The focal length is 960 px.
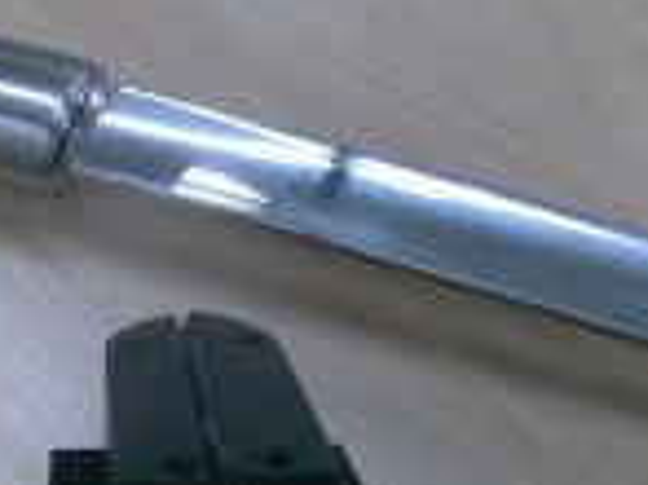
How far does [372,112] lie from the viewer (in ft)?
0.523

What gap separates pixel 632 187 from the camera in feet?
0.526

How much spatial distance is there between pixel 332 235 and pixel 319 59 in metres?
0.042

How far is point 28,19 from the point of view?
15.8 cm

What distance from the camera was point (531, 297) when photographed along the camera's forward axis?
0.135m

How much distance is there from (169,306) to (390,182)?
0.034 m

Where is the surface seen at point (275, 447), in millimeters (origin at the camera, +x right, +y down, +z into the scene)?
(-4, 17, 79)

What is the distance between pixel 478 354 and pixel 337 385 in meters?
0.020

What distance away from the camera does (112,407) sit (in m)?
0.084

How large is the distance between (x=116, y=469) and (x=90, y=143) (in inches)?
2.60

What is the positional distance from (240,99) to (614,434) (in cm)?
7.3

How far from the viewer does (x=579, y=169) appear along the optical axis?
0.160 m

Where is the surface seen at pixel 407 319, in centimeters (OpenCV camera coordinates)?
(1.1, 1.1, 14.0)

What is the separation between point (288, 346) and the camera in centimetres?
13.4

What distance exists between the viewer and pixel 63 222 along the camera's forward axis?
0.138 m

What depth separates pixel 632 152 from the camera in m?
0.164

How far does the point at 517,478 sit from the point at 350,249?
1.45 inches

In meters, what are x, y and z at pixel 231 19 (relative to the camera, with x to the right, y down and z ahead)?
(-0.016, -0.037, 0.165)
